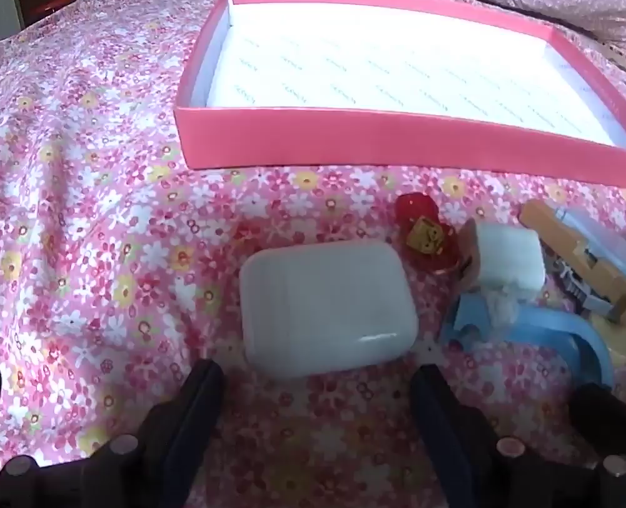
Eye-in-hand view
Operator: Distance from the spot at pixel column 257, row 490 to the point located at column 326, row 311?
Robot: Straight line: 5.8 centimeters.
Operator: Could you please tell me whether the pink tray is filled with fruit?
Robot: No, there is no fruit in the part of the pink tray that can be seen.
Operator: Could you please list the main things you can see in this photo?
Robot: I can see a pink box lid or tray with a white inside, a rounded white case, a small red item with a gold-coloured part, a white block-like item, a blue curved piece, a tan item and black gripper fingers on a floral cloth.
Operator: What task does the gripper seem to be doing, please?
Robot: Apparently reaching to pick up the white case
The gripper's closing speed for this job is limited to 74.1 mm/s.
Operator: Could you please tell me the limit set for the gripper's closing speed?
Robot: 74.1 mm/s
